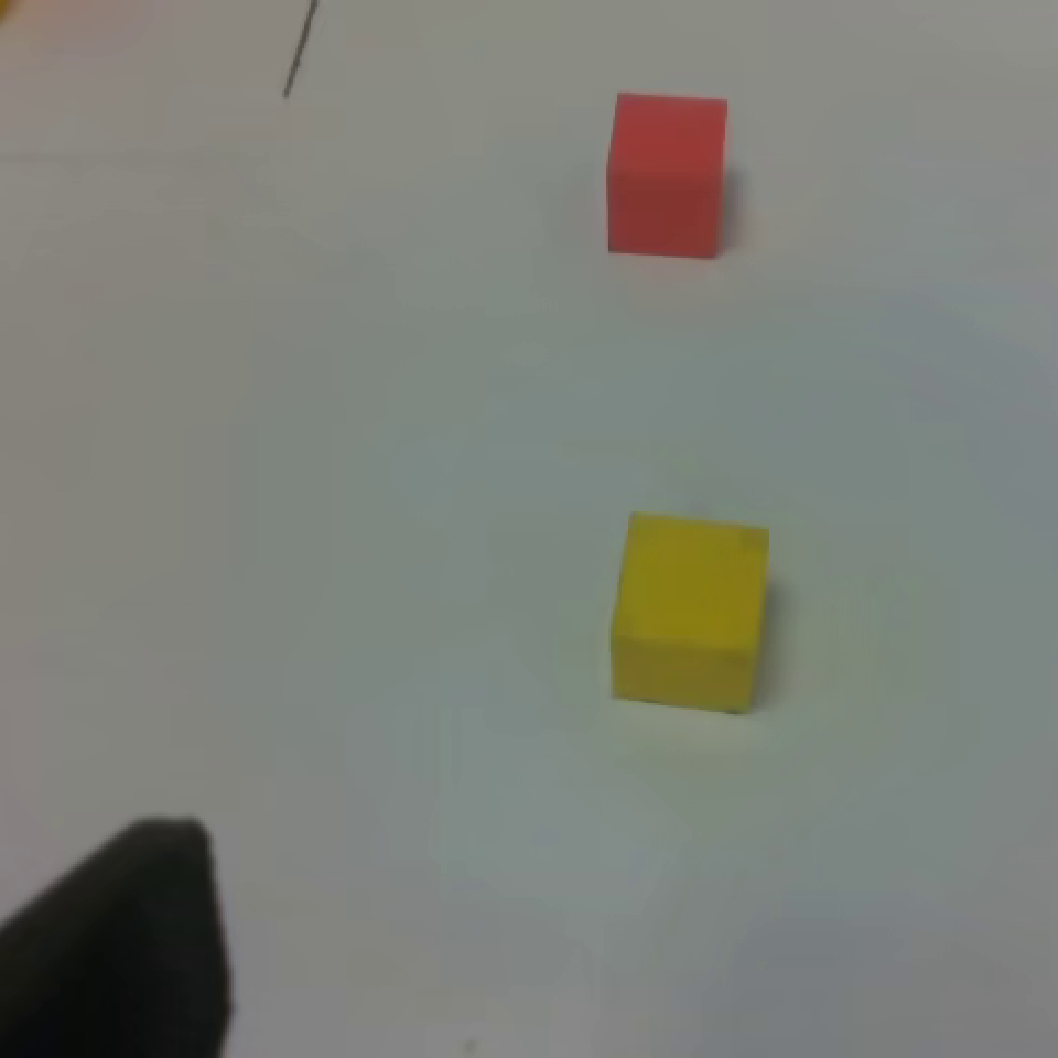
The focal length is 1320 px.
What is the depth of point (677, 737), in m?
0.38
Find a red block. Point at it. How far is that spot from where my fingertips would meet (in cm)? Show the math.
Where the fingertips would meet: at (675, 878), depth ≈ 12.0 cm
Red block: at (668, 142), depth ≈ 47.3 cm
Forward = object depth − fingertip depth = 47.3 − 12.0 = 35.3 cm
Right of the fingertips ≈ 1.2 cm
Down from the fingertips ≈ -17.1 cm
Straight-line distance = √(forward² + right² + down²) = √(35.3² + 1.2² + (-17.1)²) = 39.2 cm
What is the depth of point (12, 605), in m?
0.41
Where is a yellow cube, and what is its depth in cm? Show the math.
Position in the image: (688, 616)
Edge pixels: (676, 705), (701, 521)
Apparent size = √((701 − 676)² + (705 − 521)²) = 186 px
True size ≈ 5.3 cm
Distance = focal length × true size ÷ apparent size = 1320 × 5.3 ÷ 186 = 37.6 cm
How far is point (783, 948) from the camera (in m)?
0.34
